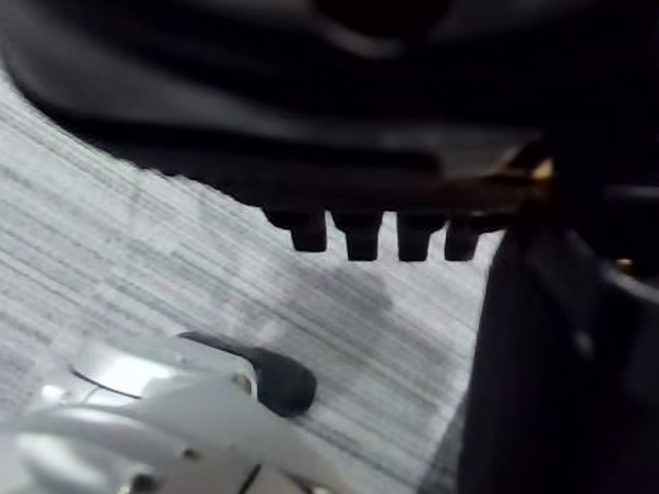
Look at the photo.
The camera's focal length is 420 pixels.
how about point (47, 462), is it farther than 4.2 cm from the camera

yes

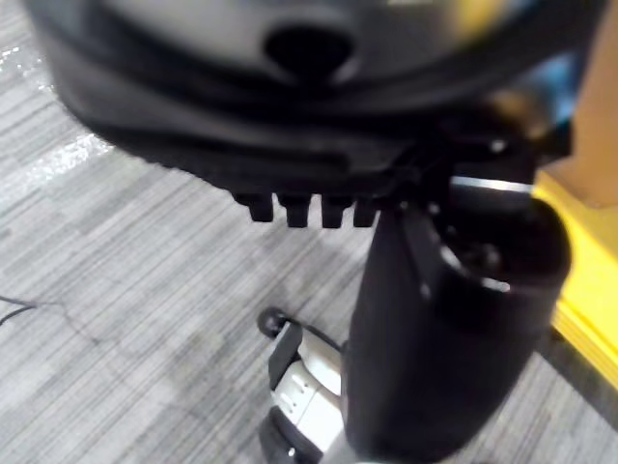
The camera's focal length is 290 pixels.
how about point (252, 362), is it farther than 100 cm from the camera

no

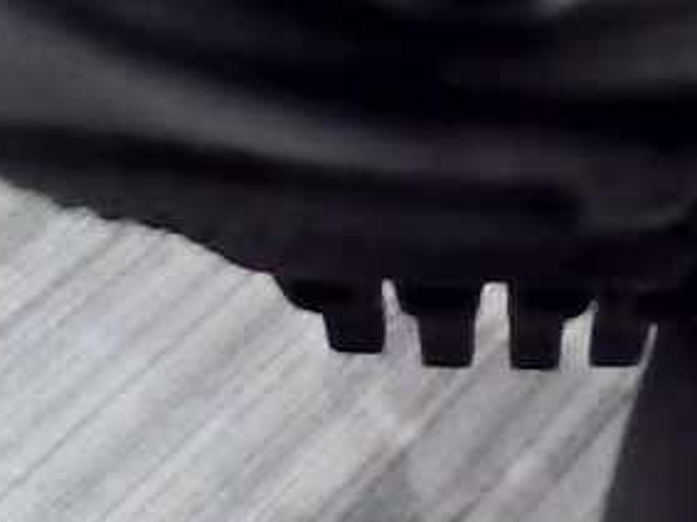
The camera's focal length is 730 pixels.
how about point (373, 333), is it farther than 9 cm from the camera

yes

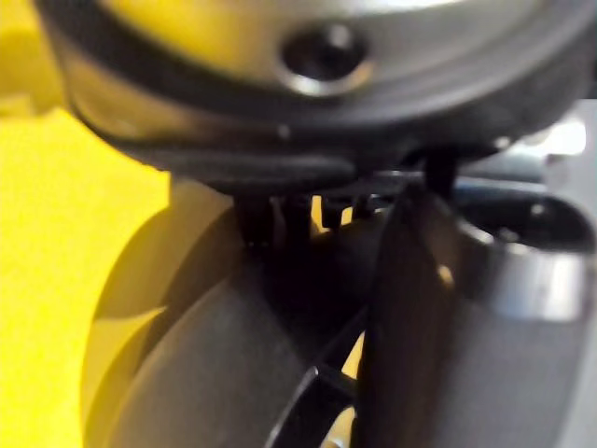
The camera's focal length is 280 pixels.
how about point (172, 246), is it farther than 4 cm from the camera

yes

